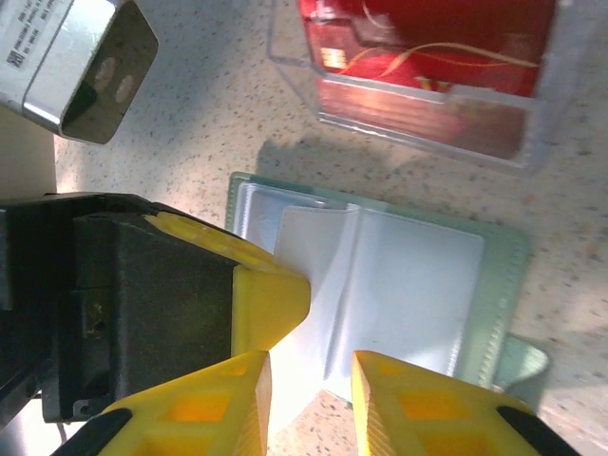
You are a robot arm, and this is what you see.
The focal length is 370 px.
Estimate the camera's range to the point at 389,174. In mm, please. approx. 172 millimetres
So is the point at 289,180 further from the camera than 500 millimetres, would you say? no
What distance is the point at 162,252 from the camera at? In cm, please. approx. 10.5 centimetres
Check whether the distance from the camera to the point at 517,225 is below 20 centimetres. yes
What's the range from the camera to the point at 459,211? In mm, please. approx. 153 millimetres
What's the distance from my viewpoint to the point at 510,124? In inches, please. approx. 4.5 inches
